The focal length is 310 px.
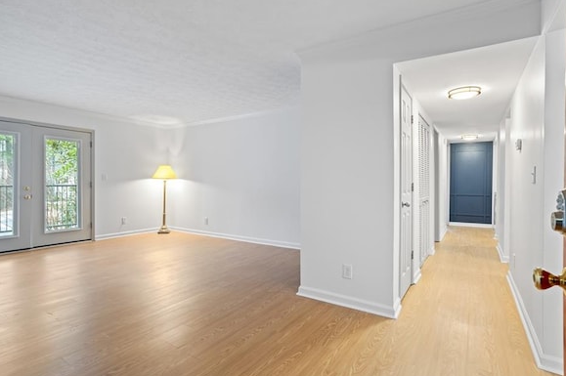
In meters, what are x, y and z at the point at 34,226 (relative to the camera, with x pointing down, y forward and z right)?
(0.60, 4.84, -3.94)

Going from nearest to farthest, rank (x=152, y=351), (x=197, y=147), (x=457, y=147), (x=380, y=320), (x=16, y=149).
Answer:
1. (x=152, y=351)
2. (x=380, y=320)
3. (x=16, y=149)
4. (x=197, y=147)
5. (x=457, y=147)

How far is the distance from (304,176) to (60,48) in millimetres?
2575

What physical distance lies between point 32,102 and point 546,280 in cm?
622

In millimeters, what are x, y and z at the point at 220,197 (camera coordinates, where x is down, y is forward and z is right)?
(190, 6134, -1241)

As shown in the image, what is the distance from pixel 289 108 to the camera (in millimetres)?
5238

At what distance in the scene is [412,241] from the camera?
11.1ft

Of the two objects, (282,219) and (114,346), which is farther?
(282,219)

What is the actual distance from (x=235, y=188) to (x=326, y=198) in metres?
3.29

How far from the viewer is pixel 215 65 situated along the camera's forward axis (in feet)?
10.9

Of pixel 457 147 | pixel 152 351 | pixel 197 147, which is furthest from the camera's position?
pixel 457 147

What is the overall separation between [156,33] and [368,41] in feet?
5.82

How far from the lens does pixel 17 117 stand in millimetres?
4575

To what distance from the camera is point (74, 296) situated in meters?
2.94

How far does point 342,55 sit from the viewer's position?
9.11ft

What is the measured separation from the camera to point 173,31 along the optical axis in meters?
2.53

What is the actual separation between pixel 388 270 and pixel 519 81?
2152 millimetres

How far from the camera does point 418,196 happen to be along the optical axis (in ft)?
12.7

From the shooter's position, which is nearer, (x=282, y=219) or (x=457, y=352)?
(x=457, y=352)

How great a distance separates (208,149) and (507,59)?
502 cm

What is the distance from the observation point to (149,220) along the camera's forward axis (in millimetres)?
6545

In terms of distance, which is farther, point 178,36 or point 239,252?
point 239,252

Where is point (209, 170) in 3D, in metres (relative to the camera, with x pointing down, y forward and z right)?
(-0.36, 6.28, -1.49)
